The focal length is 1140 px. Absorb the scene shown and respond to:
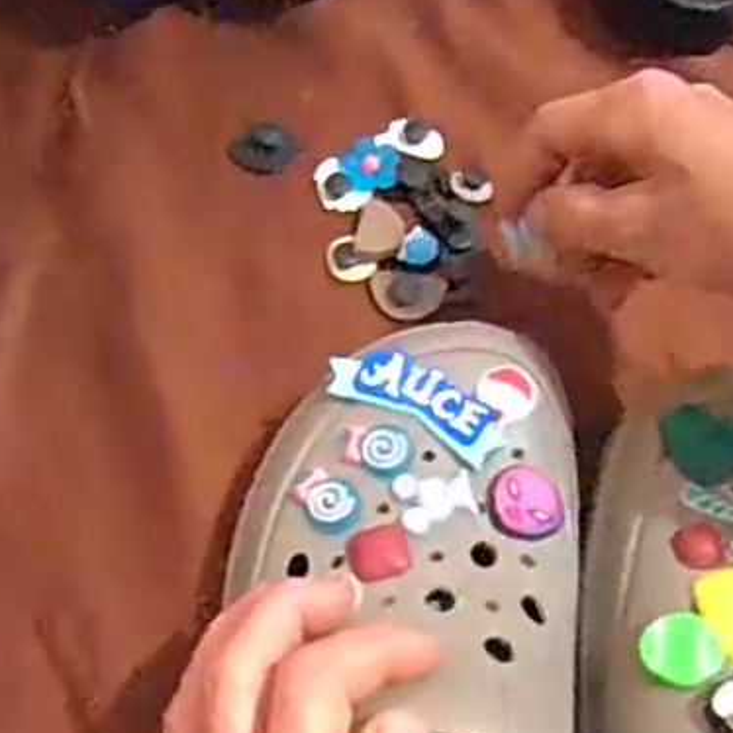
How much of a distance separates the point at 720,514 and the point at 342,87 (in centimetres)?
25.6

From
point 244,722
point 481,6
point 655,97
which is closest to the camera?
point 244,722

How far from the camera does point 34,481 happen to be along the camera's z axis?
440mm

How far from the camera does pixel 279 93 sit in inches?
19.91

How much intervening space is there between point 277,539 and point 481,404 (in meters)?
0.080

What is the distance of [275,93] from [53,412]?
0.171 m

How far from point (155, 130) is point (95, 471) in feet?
0.510

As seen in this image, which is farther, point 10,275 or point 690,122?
point 10,275

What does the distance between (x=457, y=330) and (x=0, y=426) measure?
0.184 meters

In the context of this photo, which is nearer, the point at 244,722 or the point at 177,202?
the point at 244,722

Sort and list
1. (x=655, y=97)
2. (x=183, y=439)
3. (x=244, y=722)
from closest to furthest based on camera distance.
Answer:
(x=244, y=722) → (x=655, y=97) → (x=183, y=439)

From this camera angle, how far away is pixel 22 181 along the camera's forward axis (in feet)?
1.596

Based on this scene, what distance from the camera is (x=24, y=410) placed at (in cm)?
45.2

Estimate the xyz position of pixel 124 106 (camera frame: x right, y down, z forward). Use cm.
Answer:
(-10.9, -11.6, 50.2)

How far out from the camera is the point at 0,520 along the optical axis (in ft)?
1.420

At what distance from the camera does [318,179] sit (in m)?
0.484

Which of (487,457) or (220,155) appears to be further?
(220,155)

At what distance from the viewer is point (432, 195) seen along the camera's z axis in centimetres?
48.4

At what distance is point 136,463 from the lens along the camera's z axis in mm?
444

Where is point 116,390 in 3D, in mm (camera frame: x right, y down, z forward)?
(-99, 9, 458)

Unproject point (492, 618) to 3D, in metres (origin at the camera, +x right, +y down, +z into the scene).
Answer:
(0.037, 0.073, 0.345)

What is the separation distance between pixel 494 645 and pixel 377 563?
0.045 metres

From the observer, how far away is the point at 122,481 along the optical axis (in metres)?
0.441
